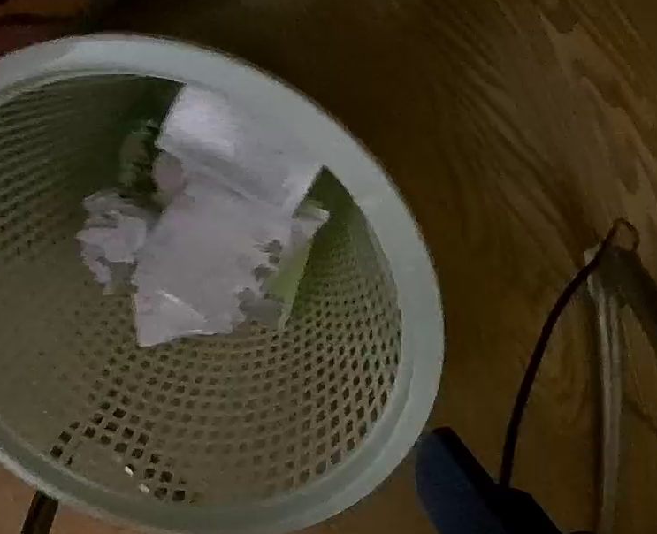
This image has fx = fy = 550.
Of the surface at (27, 225) and the surface at (178, 5), the one with the larger depth is the surface at (178, 5).
Of the surface at (476, 163) and the surface at (191, 260), the one with the larger depth is the surface at (476, 163).
The surface at (178, 5) and the surface at (122, 312) sit about 0.222m from each other.
Straight-line distance, the surface at (591, 119) to the surface at (191, 260): 0.312m.
As far as I can tell, the surface at (591, 119) is 0.373m from the camera.
